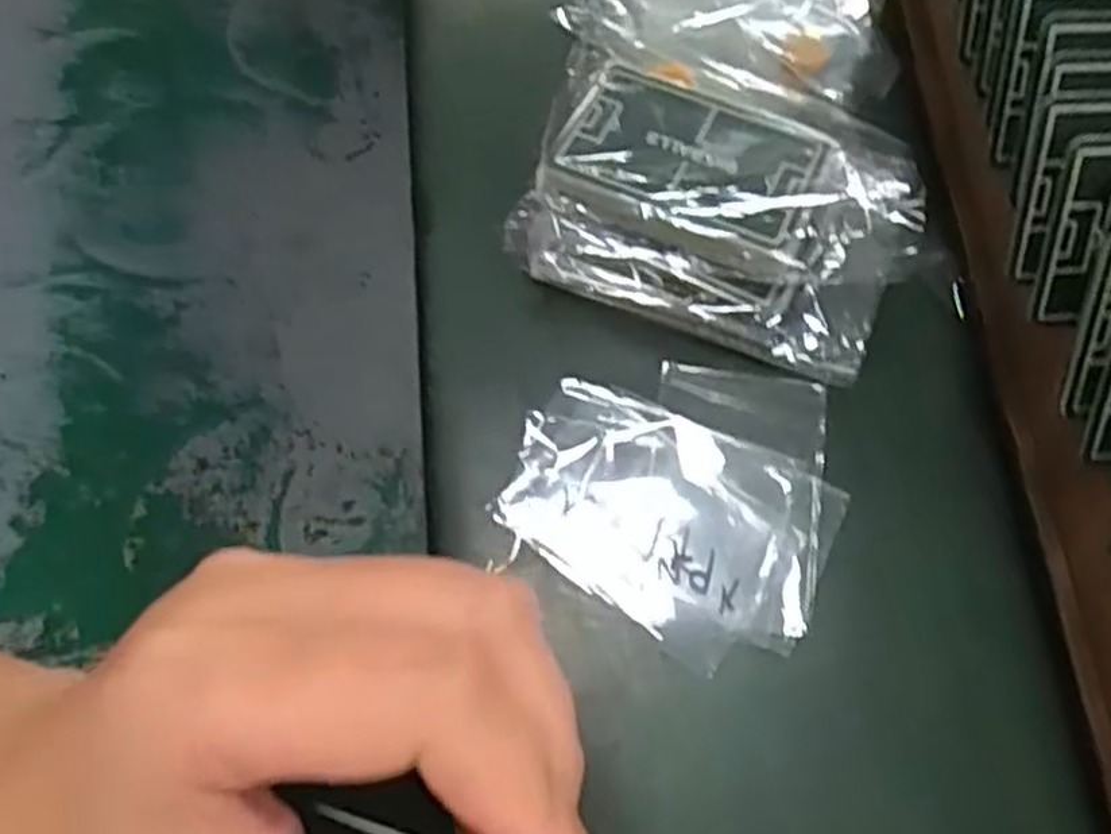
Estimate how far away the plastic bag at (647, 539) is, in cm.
29.5
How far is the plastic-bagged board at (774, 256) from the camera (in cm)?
31.9
